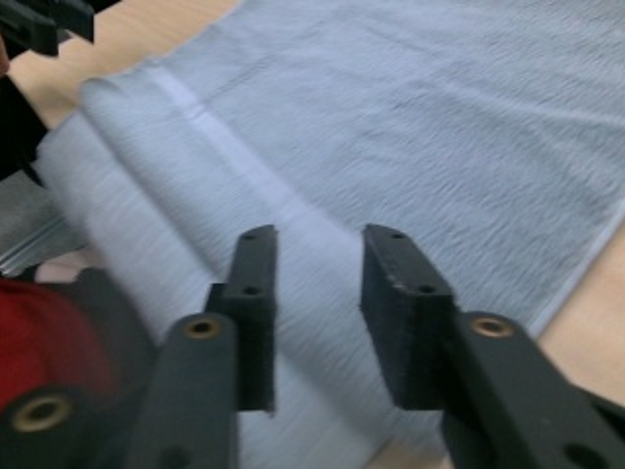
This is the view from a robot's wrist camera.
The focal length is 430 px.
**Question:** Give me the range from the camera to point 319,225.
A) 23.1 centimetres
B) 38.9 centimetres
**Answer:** A

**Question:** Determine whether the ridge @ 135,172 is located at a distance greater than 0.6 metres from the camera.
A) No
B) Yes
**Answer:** A

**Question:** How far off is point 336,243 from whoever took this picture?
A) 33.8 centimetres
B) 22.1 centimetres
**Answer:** B

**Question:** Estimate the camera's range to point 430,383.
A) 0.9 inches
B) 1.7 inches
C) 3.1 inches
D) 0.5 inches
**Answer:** C

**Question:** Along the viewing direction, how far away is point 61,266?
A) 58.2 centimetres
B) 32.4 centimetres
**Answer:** B

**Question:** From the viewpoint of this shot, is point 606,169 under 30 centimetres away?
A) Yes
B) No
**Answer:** A

